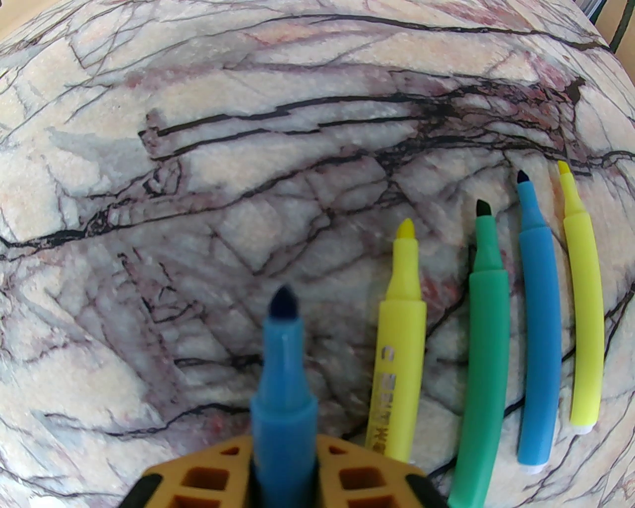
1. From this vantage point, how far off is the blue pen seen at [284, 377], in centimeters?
6.2
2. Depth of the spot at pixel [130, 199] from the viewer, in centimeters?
11.6
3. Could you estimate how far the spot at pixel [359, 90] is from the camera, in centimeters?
12.1
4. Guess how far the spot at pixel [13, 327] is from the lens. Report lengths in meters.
0.109
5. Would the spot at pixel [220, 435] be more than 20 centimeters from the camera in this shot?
No
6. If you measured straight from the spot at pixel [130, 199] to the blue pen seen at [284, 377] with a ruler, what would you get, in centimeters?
9.2
